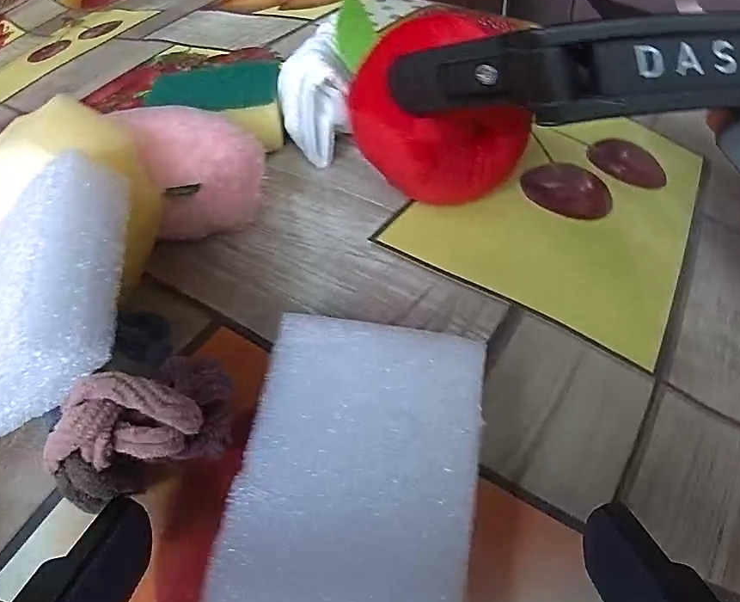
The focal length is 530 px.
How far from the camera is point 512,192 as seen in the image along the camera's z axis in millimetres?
197

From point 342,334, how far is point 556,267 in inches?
3.35

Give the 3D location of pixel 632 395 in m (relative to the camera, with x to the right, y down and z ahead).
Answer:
(0.074, 0.025, 0.135)

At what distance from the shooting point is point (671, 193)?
204 millimetres

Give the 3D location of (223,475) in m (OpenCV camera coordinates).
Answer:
(-0.036, 0.042, 0.120)

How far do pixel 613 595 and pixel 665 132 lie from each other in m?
0.24

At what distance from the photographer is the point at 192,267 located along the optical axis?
169 millimetres

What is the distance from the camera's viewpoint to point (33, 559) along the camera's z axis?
3.98 inches

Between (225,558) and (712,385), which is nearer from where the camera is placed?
(225,558)

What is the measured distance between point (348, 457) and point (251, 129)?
147mm

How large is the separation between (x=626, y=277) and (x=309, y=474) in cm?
12.8

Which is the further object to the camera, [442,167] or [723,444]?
[442,167]

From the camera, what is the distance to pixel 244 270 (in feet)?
0.55

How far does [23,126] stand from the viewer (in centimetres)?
11.5

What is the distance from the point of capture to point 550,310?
156 millimetres

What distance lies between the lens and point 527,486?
117 mm

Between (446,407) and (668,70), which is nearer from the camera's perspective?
(668,70)

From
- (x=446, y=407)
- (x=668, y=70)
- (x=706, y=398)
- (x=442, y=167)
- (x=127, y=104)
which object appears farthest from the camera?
(x=127, y=104)

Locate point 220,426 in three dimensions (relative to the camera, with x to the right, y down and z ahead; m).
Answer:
(-0.032, 0.026, 0.107)

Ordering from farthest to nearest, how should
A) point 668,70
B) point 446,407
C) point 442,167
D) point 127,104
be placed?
1. point 127,104
2. point 442,167
3. point 446,407
4. point 668,70

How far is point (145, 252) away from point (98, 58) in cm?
27.2

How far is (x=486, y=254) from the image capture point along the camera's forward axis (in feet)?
0.56

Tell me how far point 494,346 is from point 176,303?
9.7 cm
